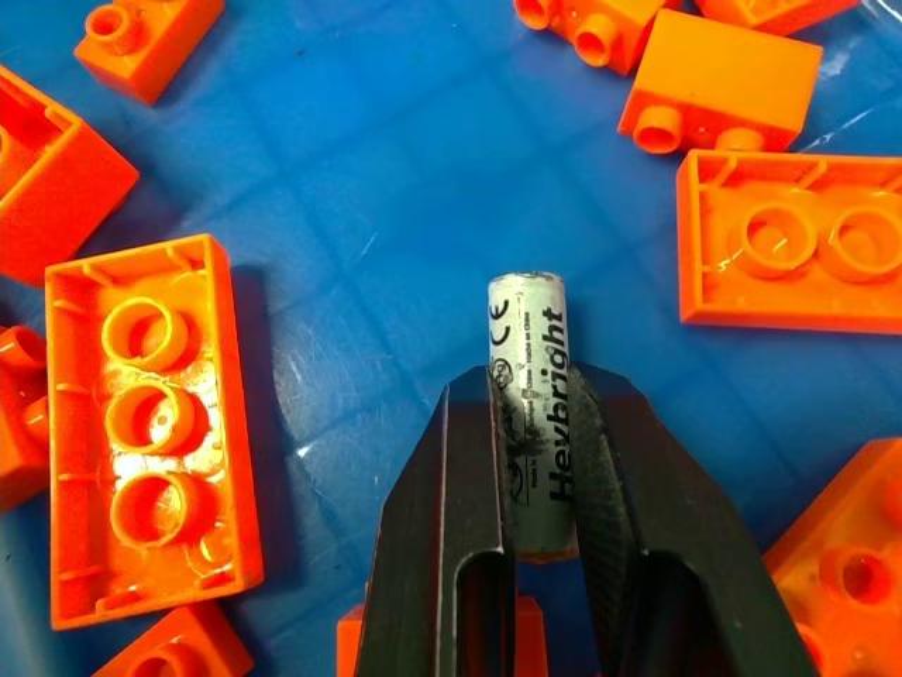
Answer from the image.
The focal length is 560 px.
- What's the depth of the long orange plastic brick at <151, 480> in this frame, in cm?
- 9.5 cm.
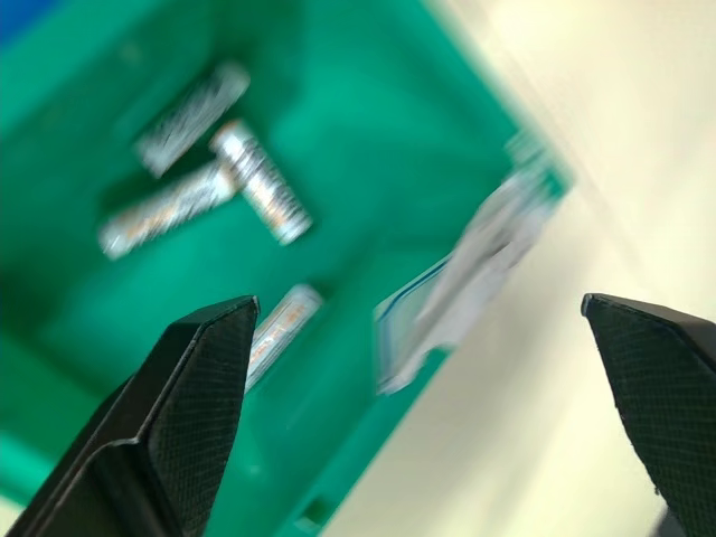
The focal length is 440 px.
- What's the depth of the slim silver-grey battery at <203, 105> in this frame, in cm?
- 16.9 cm.
